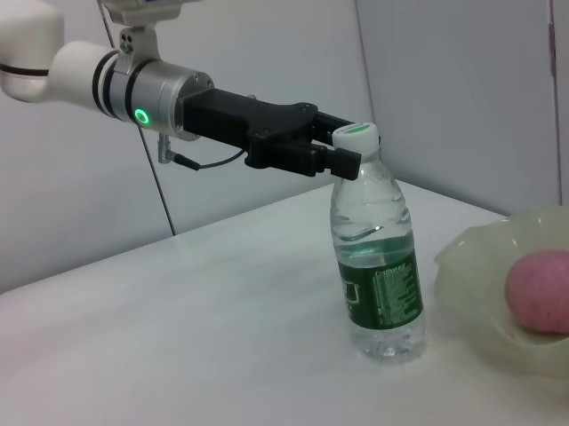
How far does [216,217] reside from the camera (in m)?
0.852

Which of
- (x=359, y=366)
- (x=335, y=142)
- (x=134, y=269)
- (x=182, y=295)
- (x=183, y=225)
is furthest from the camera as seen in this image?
(x=183, y=225)

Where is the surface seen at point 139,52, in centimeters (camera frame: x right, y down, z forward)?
(-11.1, -11.9, 40.0)

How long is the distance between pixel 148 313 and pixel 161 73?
0.965 ft

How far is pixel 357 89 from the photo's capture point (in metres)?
0.871

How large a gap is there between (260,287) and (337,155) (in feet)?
0.887

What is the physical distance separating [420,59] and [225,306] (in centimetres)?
40.7

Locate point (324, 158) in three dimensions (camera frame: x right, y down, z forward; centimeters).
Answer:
(2.3, -3.7, 35.7)

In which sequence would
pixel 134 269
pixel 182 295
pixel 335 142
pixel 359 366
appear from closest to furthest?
1. pixel 335 142
2. pixel 359 366
3. pixel 182 295
4. pixel 134 269

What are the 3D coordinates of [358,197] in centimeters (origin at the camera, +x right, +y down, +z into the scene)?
(4.8, -1.2, 37.5)

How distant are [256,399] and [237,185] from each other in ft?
1.567

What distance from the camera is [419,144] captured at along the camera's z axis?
30.73 inches

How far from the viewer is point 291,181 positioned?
2.891ft

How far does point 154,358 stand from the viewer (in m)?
0.502

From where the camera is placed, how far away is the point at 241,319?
534 mm

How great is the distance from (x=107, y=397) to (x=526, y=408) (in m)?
0.328

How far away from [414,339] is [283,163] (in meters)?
0.170

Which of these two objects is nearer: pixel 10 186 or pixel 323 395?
pixel 323 395

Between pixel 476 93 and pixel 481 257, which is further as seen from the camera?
pixel 476 93

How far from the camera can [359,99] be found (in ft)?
2.879

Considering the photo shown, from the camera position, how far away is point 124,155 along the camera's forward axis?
77.6 cm

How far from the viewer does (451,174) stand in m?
0.727

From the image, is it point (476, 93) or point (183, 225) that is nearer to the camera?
point (476, 93)
